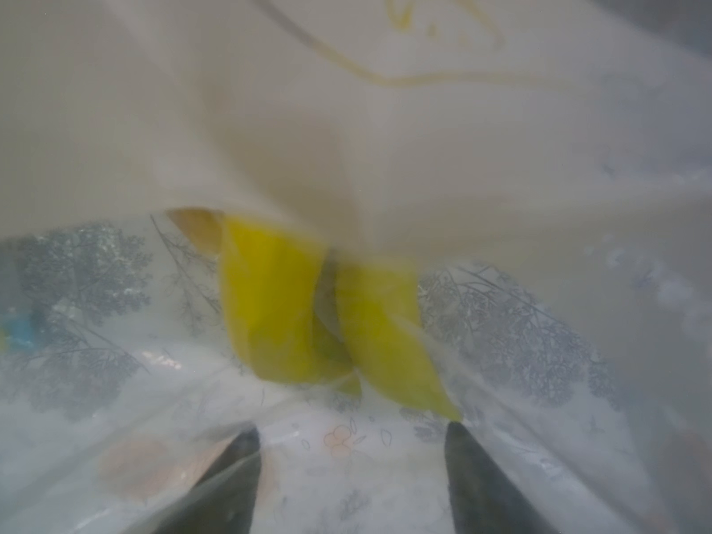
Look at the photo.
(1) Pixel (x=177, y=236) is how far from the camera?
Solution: 12.4 centimetres
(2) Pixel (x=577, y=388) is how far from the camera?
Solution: 15.6 centimetres
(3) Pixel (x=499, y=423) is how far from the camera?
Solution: 15.3 centimetres
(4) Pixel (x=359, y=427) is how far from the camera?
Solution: 14.4 centimetres
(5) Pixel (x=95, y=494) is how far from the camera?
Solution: 13.2 centimetres
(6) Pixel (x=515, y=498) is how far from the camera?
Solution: 6.6 centimetres
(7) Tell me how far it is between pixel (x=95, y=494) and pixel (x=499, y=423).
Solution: 19.4 centimetres
